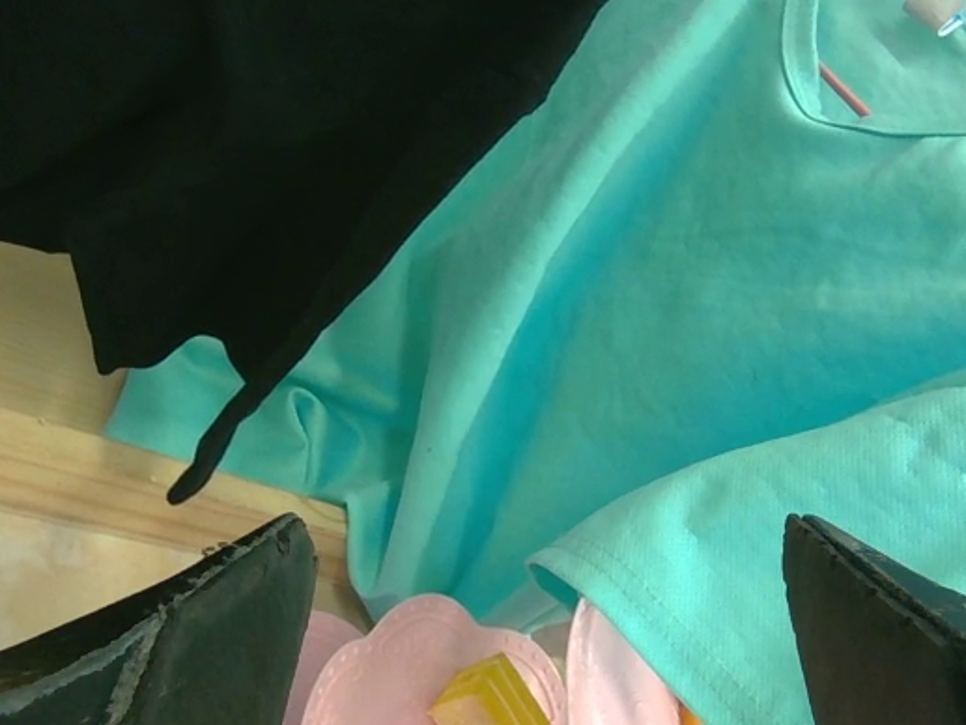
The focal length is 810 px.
**Question:** Is the teal shirt at (x=750, y=309) right or left of the gripper's fingertips from this viewpoint?
**Answer:** Right

**Question:** Direction to move the black garment at (x=210, y=131) so it's aligned with the gripper (right/left, image frame)?
**Answer:** Right

**Question:** In the image, going from the teal shirt at (x=750, y=309) to the black garment at (x=210, y=131), is the direction up or down?
**Answer:** Up

**Question:** After the gripper moves 0.064 m in its pointing direction, are the fingertips short of the point level with the teal shirt at (x=750, y=309)?
**Answer:** Yes

**Question:** Would the gripper fingertips undershoot the black garment at (x=210, y=131) given a forward move of 0.1 m?
**Answer:** Yes

